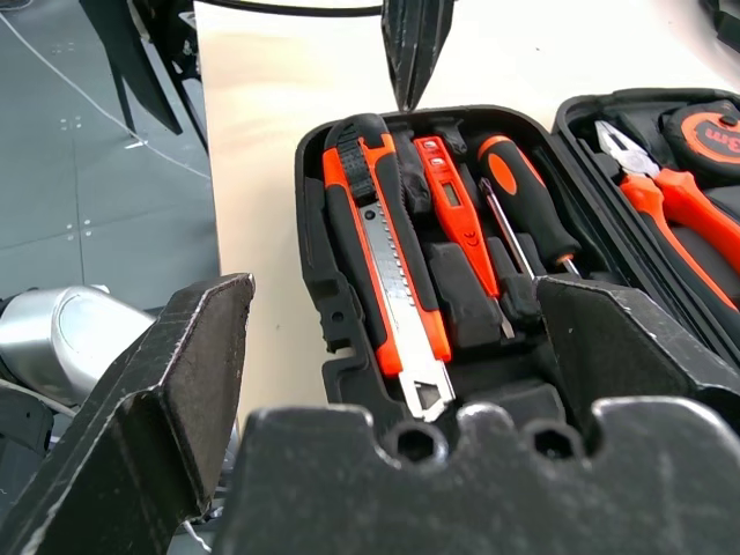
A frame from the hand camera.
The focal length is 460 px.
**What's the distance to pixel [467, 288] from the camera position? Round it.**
20 centimetres from the camera.

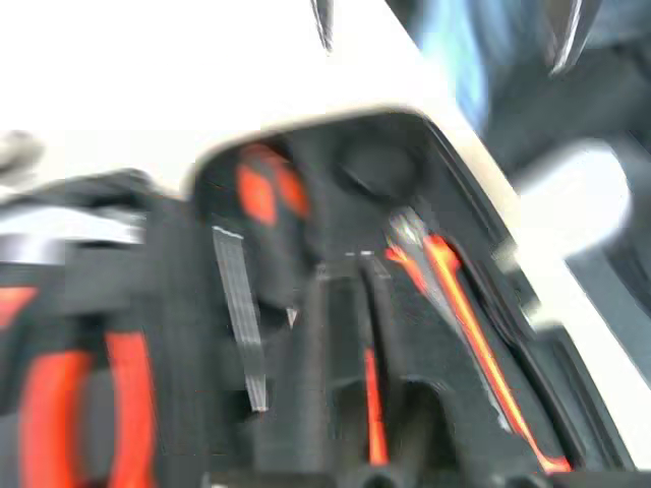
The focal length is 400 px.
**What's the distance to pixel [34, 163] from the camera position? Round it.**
25 centimetres from the camera.

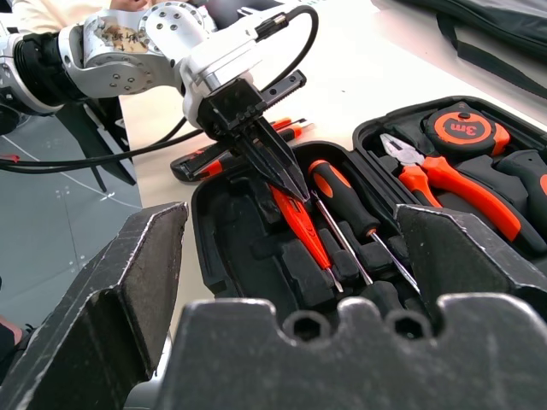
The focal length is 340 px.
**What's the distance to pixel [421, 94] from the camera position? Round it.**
39 centimetres from the camera.

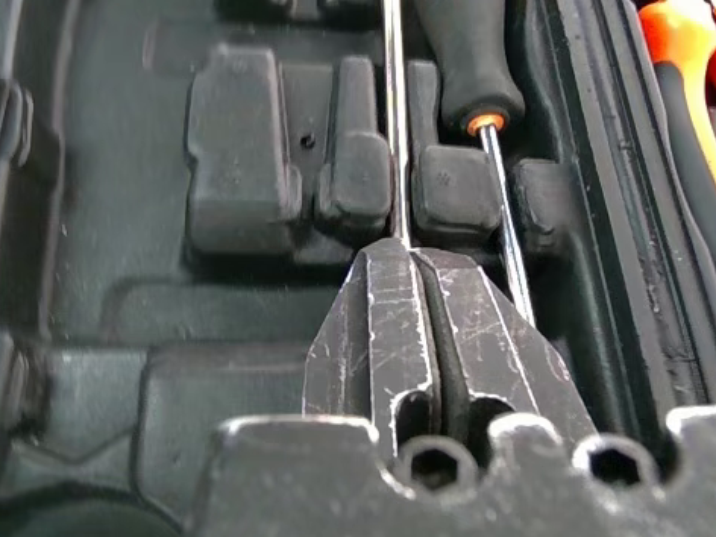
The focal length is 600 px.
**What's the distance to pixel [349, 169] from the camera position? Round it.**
12 centimetres from the camera.

